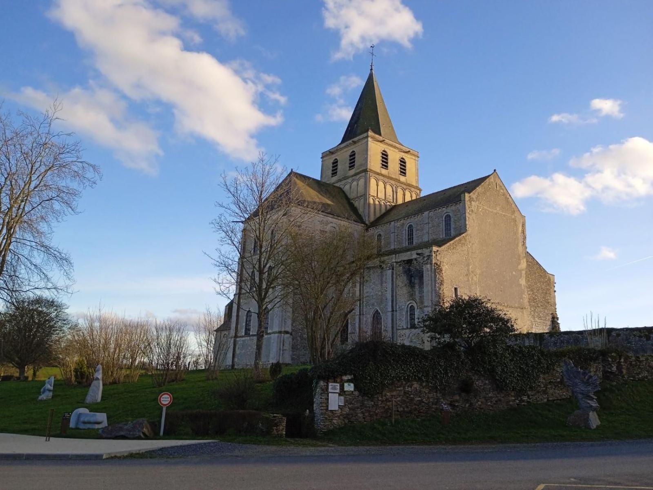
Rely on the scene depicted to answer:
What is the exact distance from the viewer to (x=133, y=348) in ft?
100

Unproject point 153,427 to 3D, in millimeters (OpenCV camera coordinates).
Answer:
(-5164, 5457, 15430)

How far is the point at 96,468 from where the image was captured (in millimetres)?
9820

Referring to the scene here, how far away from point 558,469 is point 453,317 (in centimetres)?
960

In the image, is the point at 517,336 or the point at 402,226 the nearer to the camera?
the point at 517,336

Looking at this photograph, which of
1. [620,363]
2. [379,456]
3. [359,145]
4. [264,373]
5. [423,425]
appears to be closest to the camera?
[379,456]

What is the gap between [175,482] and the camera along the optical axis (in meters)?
8.32

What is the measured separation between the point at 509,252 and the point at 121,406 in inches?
1118

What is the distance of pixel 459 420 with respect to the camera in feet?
56.8

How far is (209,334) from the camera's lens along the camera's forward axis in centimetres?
4153

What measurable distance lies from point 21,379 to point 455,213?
37.4 metres

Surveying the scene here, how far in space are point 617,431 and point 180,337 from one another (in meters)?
22.6

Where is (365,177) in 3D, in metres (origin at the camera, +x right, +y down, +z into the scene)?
(3.30, -5.74, 44.19)

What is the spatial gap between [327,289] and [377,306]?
31.1 feet

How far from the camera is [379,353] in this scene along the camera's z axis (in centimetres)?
1736

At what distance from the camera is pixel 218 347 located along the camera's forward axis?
109 feet

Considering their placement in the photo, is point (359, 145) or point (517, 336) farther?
point (359, 145)

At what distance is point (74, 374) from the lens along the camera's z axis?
29500 mm

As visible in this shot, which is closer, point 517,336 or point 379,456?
point 379,456

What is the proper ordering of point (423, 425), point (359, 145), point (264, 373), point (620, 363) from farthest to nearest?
point (359, 145) > point (264, 373) > point (620, 363) > point (423, 425)

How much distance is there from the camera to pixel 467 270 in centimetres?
3450

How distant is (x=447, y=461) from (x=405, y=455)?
1465 mm

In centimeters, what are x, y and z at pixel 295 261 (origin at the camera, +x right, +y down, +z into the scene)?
(-162, 87, 2716)
